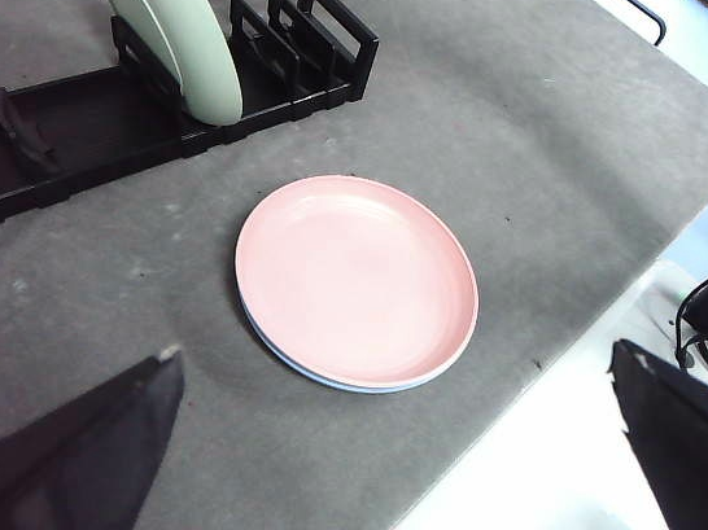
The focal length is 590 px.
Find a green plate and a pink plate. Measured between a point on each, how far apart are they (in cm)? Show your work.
Green plate: at (161, 12), depth: about 41.1 cm
Pink plate: at (358, 279), depth: about 49.7 cm
Gap across the image: about 23.5 cm
Depth gap = 49.7 - 41.1 = 8.6 cm
Distance = sqrt(gap across the image^2 + depth gap^2) = sqrt(23.5^2 + 8.6^2) = 25.0 cm
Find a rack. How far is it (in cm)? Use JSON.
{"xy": [78, 143], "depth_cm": 50.2}
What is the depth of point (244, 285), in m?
0.442
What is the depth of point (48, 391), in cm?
38.2
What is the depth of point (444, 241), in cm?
53.3
